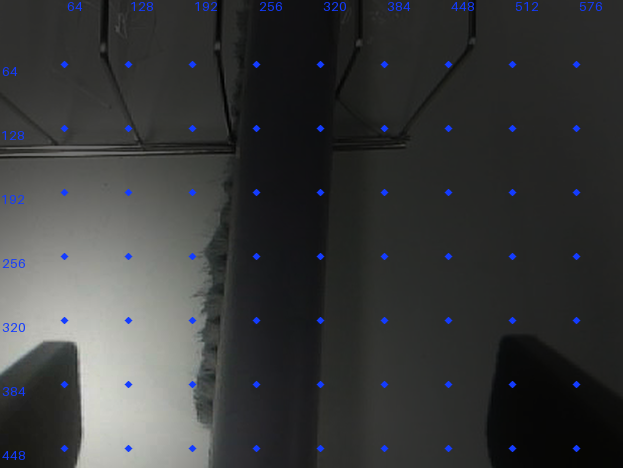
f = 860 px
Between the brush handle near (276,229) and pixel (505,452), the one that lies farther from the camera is the brush handle near (276,229).
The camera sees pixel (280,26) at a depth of 10.0 inches.
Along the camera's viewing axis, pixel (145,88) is 12.0 inches out.
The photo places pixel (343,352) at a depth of 11.9 inches.
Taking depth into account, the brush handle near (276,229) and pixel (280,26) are 2.4 inches apart.
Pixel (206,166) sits 11.9 inches from the camera.
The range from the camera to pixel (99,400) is 11.7 inches.
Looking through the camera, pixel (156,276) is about 11.8 inches away.
